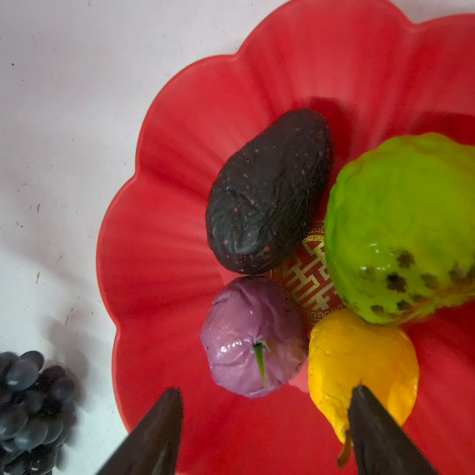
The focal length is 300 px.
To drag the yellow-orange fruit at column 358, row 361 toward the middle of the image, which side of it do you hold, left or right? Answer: Left
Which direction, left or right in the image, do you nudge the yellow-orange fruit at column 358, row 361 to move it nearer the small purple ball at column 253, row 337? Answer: Left
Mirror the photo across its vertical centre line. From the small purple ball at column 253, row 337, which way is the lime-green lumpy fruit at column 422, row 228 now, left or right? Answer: Left
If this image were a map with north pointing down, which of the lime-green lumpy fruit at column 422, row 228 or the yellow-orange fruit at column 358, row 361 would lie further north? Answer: The yellow-orange fruit
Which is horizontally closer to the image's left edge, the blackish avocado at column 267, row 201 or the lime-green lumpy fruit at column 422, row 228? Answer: The blackish avocado
